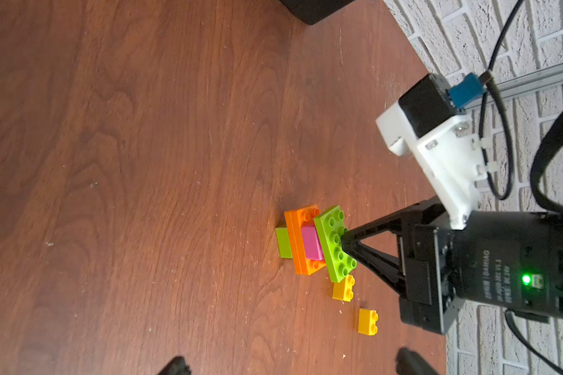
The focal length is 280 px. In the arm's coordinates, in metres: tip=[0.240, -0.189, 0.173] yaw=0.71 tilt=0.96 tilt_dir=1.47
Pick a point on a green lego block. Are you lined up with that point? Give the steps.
Green lego block: at (329, 224)
Where the gripper would land if it went straight down: (139, 298)
Gap right in the image ≈ 0.143 m
Gap up in the image ≈ 0.055 m
Image right, in the arm's axes = (cos(yaw), sin(yaw)) = (cos(0.71), sin(0.71)) = (0.758, 0.652)
Image up, in the arm's axes = (-sin(yaw), cos(yaw)) = (-0.652, 0.758)
Move = gap right × image right + gap up × image up = 0.143 × (0.758, 0.652) + 0.055 × (-0.652, 0.758) = (0.073, 0.135) m
New position = tip + move = (0.240, -0.189) + (0.073, 0.135) = (0.313, -0.054) m
Length of the move = √(0.073² + 0.135²) = 0.153 m
Lined up (within 0.02 m)? 0.153 ≥ 0.02, so no
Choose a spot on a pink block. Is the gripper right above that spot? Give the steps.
Pink block: at (313, 251)
Where the gripper would land if it went straight down: (139, 298)
Gap right in the image ≈ 0.142 m
Gap up in the image ≈ 0.031 m
Image right, in the arm's axes = (cos(yaw), sin(yaw)) = (cos(0.71), sin(0.71)) = (0.758, 0.652)
Image up, in the arm's axes = (-sin(yaw), cos(yaw)) = (-0.652, 0.758)
Move = gap right × image right + gap up × image up = 0.142 × (0.758, 0.652) + 0.031 × (-0.652, 0.758) = (0.087, 0.116) m
New position = tip + move = (0.240, -0.189) + (0.087, 0.116) = (0.327, -0.073) m
Length of the move = √(0.087² + 0.116²) = 0.145 m
Lined up (within 0.02 m)? 0.145 ≥ 0.02, so no
